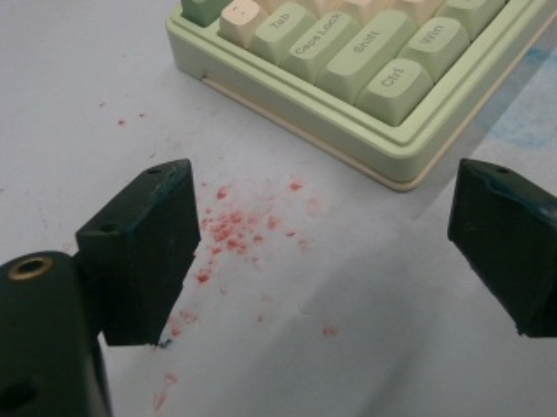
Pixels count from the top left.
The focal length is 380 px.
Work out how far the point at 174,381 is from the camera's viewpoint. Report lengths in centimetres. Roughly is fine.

13 centimetres

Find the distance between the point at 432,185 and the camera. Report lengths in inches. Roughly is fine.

5 inches

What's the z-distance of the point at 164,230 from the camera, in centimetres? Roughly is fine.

9 centimetres

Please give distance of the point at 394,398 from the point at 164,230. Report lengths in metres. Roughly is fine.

0.08 metres

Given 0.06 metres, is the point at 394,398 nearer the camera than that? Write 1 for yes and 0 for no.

0

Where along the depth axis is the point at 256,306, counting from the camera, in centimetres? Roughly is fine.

13 centimetres

